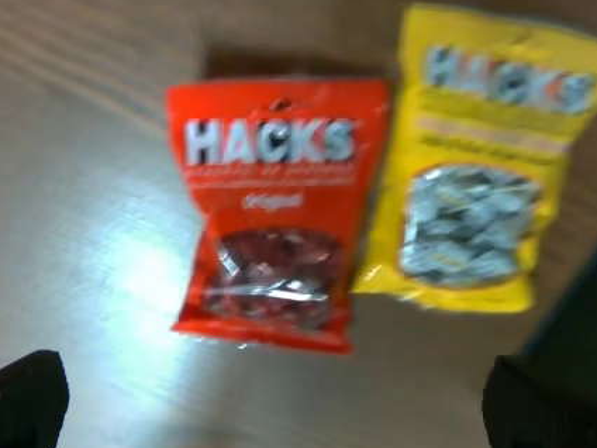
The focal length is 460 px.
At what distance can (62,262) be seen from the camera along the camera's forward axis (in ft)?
0.921

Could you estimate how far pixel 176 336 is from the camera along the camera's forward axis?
30.3 cm

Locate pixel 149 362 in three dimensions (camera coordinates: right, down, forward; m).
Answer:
(-0.102, 0.095, 0.308)

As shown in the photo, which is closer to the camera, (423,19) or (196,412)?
(423,19)

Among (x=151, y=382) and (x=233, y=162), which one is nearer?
(x=233, y=162)

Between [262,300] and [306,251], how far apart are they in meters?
0.039

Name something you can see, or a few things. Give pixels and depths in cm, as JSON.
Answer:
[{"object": "yellow packet", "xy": [487, 159], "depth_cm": 24.7}, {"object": "red packet", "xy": [272, 214], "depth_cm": 24.4}]

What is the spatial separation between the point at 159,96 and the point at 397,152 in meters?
0.135

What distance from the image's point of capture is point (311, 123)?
24.0cm

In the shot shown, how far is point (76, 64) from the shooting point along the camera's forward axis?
0.797 feet

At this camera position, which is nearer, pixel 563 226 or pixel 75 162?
pixel 75 162

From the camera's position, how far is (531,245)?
0.893ft

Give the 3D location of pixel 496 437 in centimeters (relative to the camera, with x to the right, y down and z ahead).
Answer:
(3.9, 4.3, 9.4)

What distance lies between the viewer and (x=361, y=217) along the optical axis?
11.05 inches

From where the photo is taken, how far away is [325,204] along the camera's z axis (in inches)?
9.70

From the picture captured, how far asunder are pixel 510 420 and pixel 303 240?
6.52 inches

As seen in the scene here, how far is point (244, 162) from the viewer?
0.784 ft

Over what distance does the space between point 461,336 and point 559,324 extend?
0.060 metres
